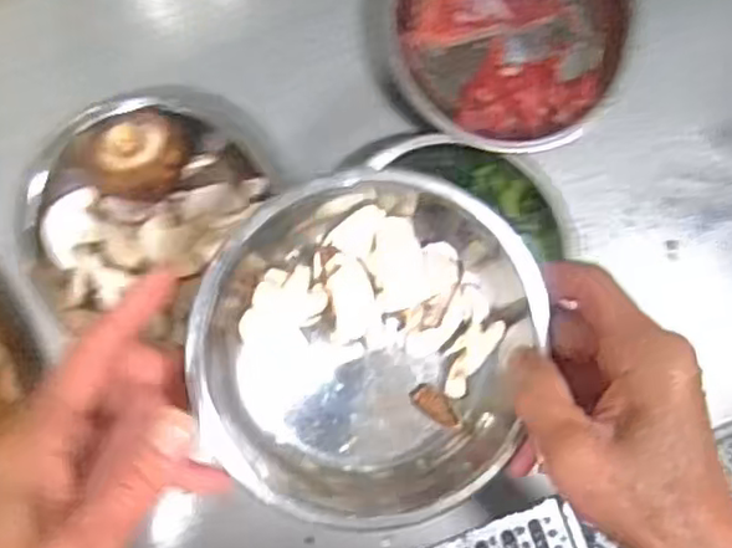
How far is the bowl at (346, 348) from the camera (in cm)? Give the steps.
Opposite edges: (184, 346), (550, 346)
True span ≈ 15.9 cm
Apparent span = 550 - 184 = 366 px
Focal length ≈ 810 px
Depth = focal length · true span / apparent span = 810 · 15.9 / 366 = 35.2 cm
